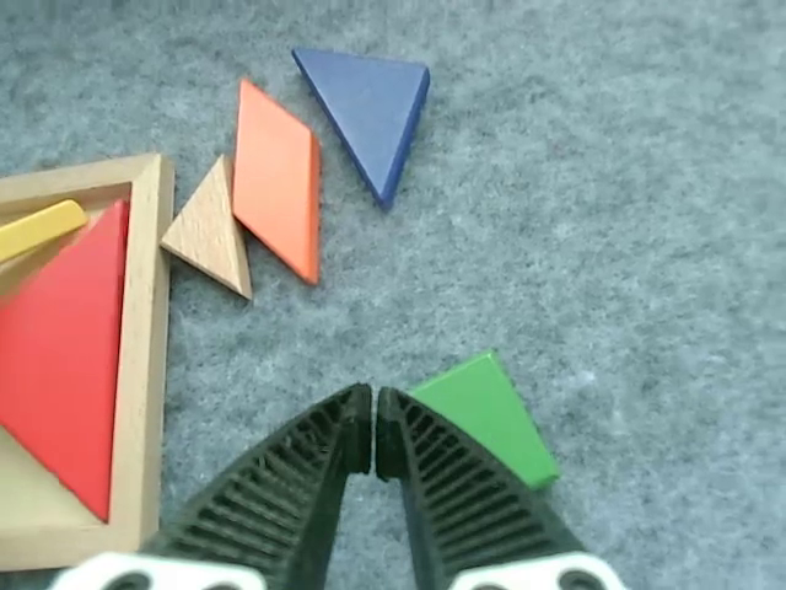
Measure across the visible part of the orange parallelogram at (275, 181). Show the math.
Real size: about 2.6 cm
Opposite edges: (234, 181), (318, 182)
Apparent size = sqrt((318 - 234)^2 + (182 - 181)^2) = 84 px
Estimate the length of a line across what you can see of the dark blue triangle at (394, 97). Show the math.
Real size: about 3.3 cm
Opposite edges: (337, 131), (428, 78)
Apparent size = sqrt((428 - 337)^2 + (131 - 78)^2) = 105 px
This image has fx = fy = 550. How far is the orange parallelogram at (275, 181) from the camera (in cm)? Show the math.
Distance = focal length * real size / apparent size = 550 * 2.6 / 84 = 17.0 cm
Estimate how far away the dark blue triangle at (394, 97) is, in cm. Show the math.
Distance = focal length * real size / apparent size = 550 * 3.3 / 105 = 17.3 cm
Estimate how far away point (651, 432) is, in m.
0.140
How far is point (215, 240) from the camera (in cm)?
16.5
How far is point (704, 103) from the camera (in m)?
0.165
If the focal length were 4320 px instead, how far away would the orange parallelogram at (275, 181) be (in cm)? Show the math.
Distance = focal length * real size / apparent size = 4320 * 2.6 / 84 = 133.7 cm
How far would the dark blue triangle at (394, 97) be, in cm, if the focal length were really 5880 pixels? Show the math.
Distance = focal length * real size / apparent size = 5880 * 3.3 / 105 = 184.8 cm
